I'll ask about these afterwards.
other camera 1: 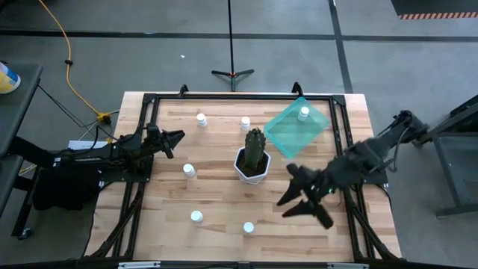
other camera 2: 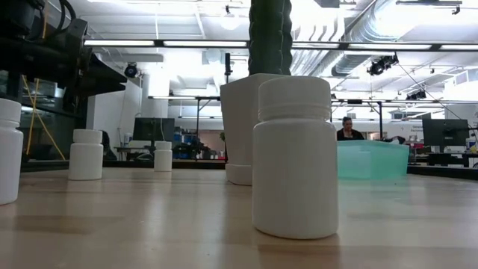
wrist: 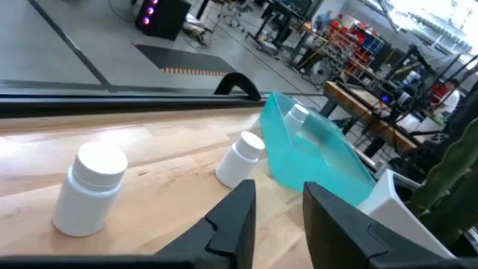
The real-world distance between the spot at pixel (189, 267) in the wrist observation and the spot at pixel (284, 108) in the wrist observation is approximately 67.3 centimeters.
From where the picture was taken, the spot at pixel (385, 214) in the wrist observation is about 28.9 centimeters away.
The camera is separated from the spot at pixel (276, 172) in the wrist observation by 49.3 centimeters.
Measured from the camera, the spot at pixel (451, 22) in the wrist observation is 450.6 centimeters away.
